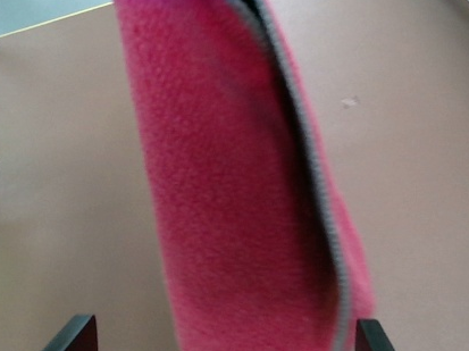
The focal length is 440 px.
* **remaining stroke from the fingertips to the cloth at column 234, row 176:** 0.6 centimetres.
